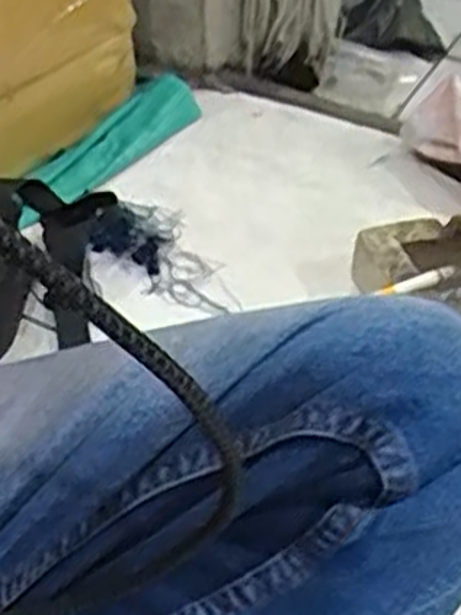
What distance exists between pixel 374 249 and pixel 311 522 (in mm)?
375

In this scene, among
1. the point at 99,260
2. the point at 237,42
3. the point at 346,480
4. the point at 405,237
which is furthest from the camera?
the point at 237,42

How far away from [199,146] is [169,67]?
0.451 feet

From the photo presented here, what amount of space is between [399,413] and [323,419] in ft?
0.083

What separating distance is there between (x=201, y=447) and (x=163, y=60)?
71.6cm

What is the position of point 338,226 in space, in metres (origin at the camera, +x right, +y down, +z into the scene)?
(0.085, -0.063, 0.764)

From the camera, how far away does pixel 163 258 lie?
0.735 m

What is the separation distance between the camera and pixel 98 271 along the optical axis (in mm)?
736

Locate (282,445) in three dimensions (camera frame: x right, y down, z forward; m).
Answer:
(0.017, 0.045, 0.305)

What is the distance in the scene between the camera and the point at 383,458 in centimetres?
30.3

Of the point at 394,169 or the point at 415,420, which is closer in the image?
the point at 415,420

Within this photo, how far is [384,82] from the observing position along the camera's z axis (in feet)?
3.752

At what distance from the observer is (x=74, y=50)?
810 millimetres

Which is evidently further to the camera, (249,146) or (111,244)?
(249,146)

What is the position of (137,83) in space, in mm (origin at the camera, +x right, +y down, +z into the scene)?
(-89, -209, 903)

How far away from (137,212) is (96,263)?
62 mm

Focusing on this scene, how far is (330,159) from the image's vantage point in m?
0.876

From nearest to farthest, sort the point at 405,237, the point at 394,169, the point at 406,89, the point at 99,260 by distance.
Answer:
the point at 405,237 → the point at 99,260 → the point at 394,169 → the point at 406,89

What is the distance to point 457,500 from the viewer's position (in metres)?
0.312

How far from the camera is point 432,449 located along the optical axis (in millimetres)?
307

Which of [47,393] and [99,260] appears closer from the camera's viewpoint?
[47,393]

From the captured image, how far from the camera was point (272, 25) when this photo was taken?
3.200 ft

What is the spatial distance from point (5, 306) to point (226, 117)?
339 mm
